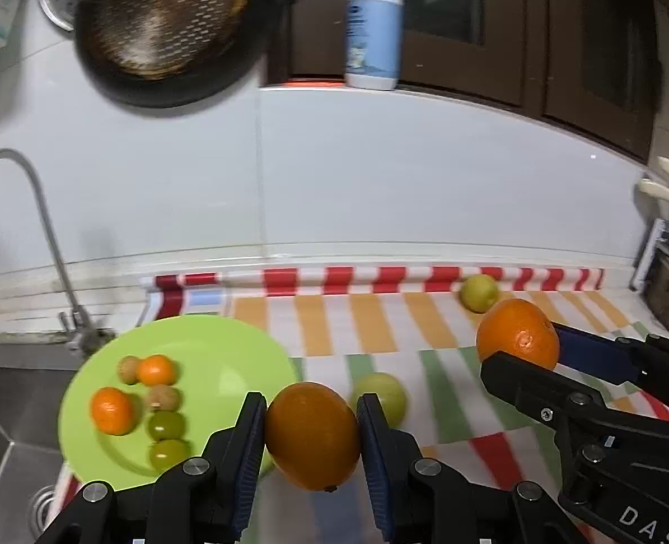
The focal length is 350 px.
**Question:** Report the depth value at the smooth orange @ (x=313, y=436). Roughly is fine. Answer in a sentence.
**Answer:** The camera is separated from the smooth orange @ (x=313, y=436) by 94 mm.

**Question:** Give me the range from the camera to the spot at (x=345, y=427). Roughly is fine. Answer in a sentence.
**Answer:** The spot at (x=345, y=427) has a depth from the camera of 98 mm.

**Question:** What distance is the green plate @ (x=226, y=344) from the camera at? Roughly is fine. Answer in a sentence.
**Answer:** The range from the camera to the green plate @ (x=226, y=344) is 323 mm.

**Question:** How far would I have to move to get from the striped cloth @ (x=427, y=326) to the green plate @ (x=226, y=344) in a straight line? Roughly is fine. Answer in a sentence.
**Answer:** The straight-line distance between the striped cloth @ (x=427, y=326) and the green plate @ (x=226, y=344) is 225 mm.

**Question:** Check if the striped cloth @ (x=427, y=326) is closer to camera than the spot at (x=174, y=501).
**Answer:** No.

**Question:** Camera-to-spot at (x=223, y=137) range? Roughly is fine. Answer in a sentence.
**Answer:** The camera is separated from the spot at (x=223, y=137) by 342 mm.

